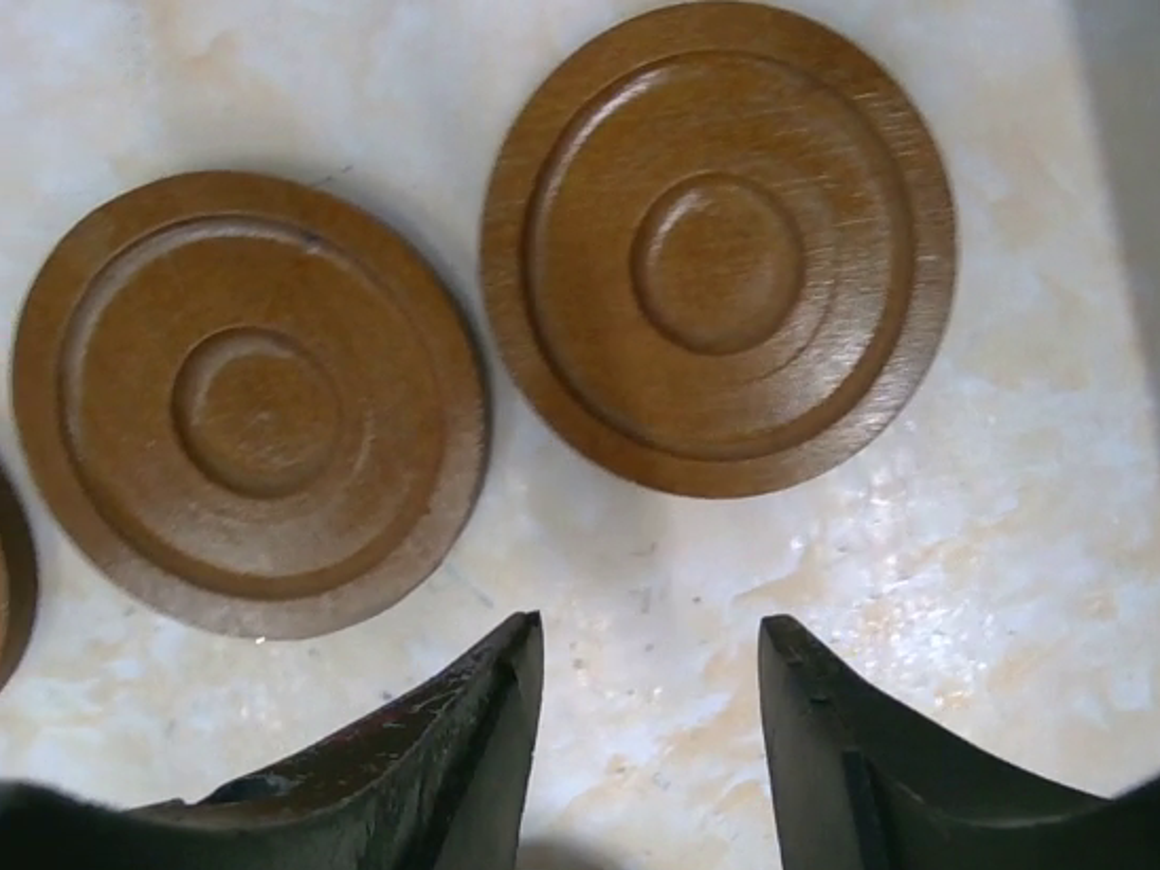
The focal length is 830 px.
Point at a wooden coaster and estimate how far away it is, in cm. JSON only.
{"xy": [720, 212], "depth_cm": 19.0}
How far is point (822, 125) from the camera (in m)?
0.18
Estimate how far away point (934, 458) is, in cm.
21.2
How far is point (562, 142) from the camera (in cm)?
18.2
